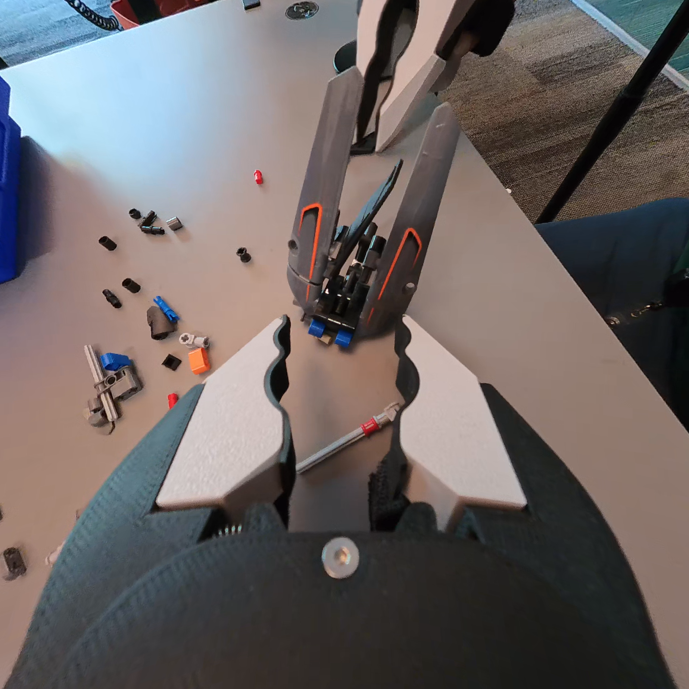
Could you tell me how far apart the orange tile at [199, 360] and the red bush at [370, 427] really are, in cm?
Around 10.6 cm, point to point.
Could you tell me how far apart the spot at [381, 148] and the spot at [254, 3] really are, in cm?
Around 27.6 cm, point to point.
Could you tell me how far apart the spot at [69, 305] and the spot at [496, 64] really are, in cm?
Around 195.6 cm, point to point.
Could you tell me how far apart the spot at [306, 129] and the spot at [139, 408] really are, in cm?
Around 24.6 cm, point to point.
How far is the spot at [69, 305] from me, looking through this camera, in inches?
Close to 8.3 in.
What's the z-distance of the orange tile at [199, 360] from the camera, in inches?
It's about 6.9 in away.
